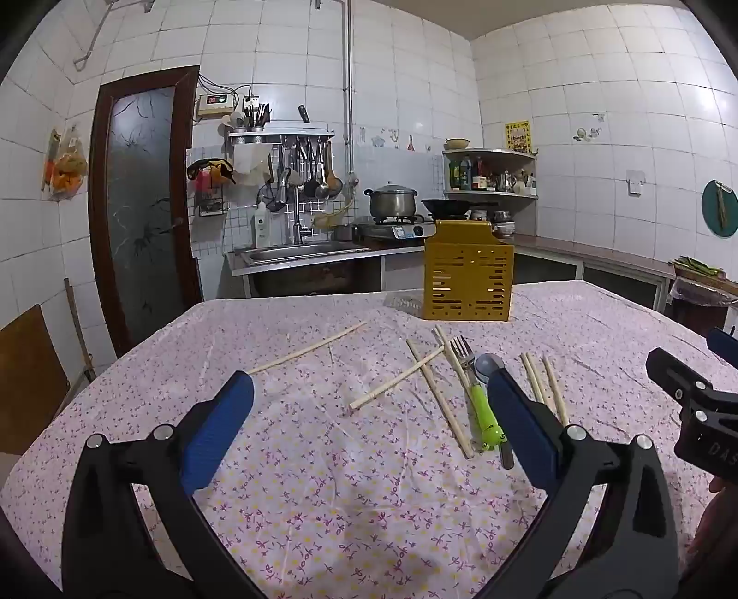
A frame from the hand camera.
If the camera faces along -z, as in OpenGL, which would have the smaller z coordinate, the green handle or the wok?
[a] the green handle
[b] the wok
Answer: [b]
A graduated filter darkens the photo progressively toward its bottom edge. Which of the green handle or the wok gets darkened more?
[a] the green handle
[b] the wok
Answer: [a]
